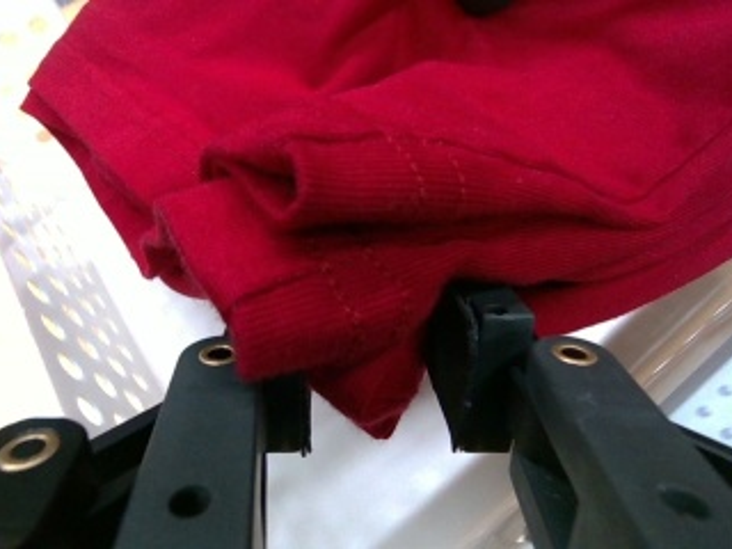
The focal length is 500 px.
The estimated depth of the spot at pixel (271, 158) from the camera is 7.4 centimeters.
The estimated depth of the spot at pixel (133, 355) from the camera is 18.7 centimeters.
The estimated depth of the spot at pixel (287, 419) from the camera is 8.2 centimeters.
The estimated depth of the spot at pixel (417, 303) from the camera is 7.6 centimeters.
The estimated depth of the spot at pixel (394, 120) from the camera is 8.1 centimeters.
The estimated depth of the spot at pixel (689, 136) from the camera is 11.7 centimeters.
